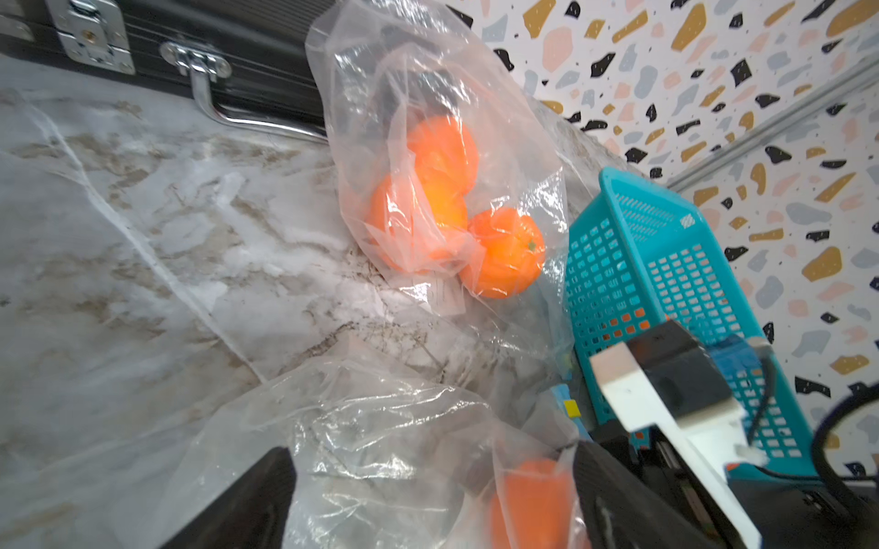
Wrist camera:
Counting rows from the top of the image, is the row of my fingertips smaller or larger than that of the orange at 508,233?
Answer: Larger
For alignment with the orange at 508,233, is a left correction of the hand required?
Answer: Nope
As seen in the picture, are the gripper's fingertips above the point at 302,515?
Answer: Yep
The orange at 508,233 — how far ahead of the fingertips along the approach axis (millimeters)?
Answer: Approximately 158 millimeters
